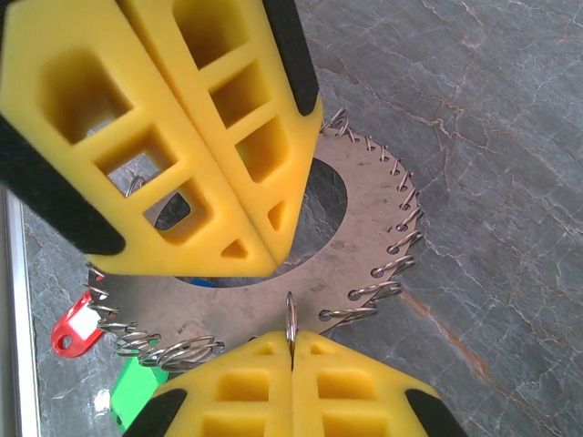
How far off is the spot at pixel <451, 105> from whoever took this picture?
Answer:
0.211 meters.
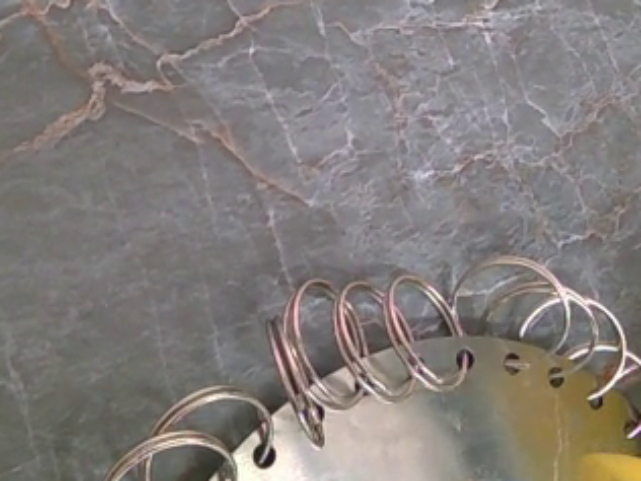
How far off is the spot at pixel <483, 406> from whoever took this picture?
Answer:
0.165 meters.
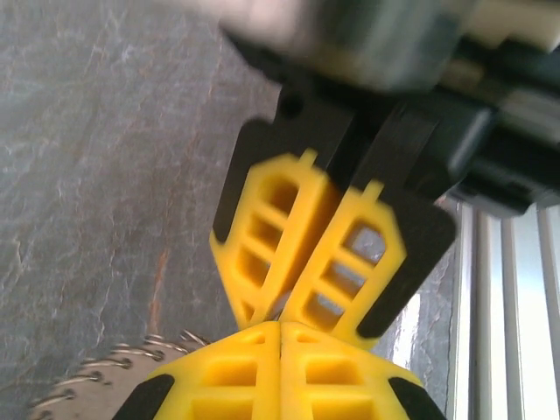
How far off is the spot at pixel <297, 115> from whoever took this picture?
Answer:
0.087 meters.
